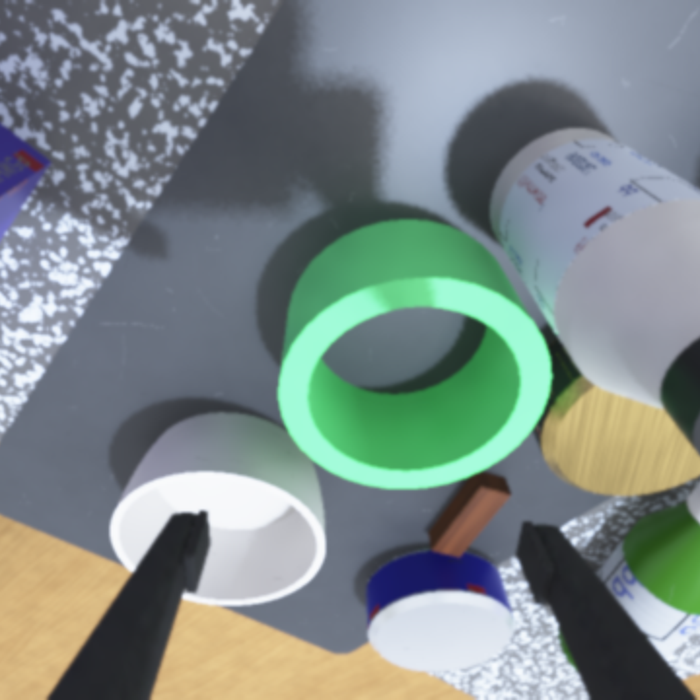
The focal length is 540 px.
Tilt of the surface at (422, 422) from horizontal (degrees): 90
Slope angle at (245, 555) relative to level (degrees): 81
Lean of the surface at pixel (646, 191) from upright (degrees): 0
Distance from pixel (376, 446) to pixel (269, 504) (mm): 98
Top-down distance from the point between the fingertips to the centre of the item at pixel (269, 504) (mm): 126
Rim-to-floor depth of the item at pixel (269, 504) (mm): 40
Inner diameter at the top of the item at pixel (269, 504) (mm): 92
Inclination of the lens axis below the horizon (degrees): 55
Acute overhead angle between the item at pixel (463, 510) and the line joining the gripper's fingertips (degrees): 72
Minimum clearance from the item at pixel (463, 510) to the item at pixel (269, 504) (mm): 71
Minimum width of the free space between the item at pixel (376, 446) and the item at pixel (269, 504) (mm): 26
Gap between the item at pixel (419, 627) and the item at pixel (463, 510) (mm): 5
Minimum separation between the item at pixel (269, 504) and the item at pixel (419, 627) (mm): 62
